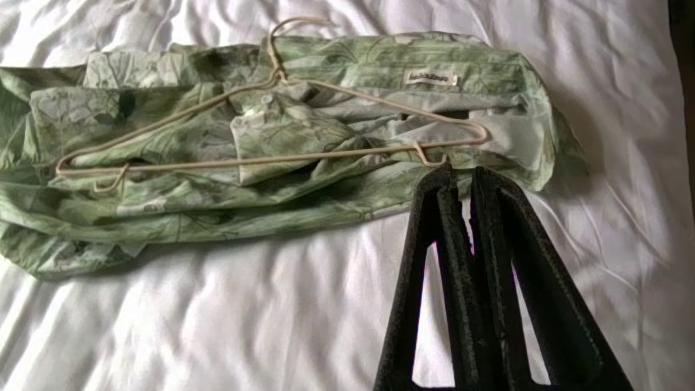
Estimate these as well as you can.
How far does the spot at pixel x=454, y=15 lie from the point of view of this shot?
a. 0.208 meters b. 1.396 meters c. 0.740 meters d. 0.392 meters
c. 0.740 meters
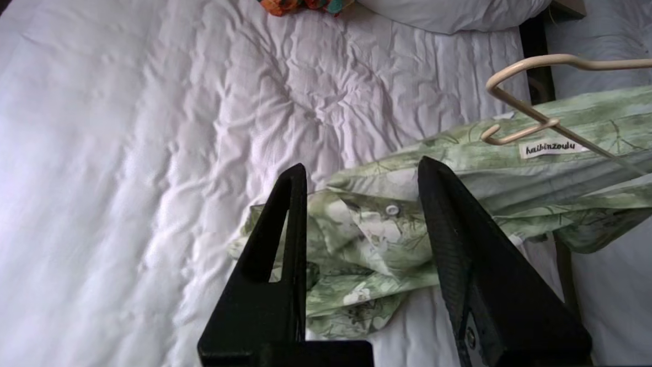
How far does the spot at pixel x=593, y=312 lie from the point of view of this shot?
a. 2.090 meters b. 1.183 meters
b. 1.183 meters
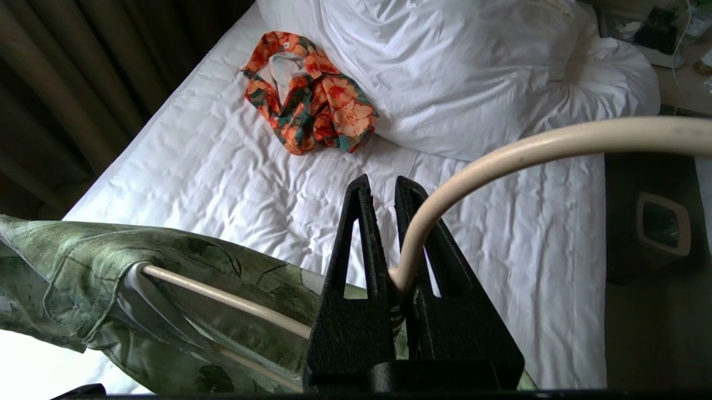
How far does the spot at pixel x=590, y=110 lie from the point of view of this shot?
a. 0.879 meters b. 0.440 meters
a. 0.879 meters
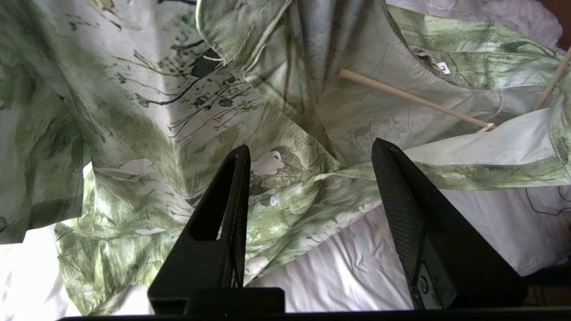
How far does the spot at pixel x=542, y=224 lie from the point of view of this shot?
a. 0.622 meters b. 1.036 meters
b. 1.036 meters
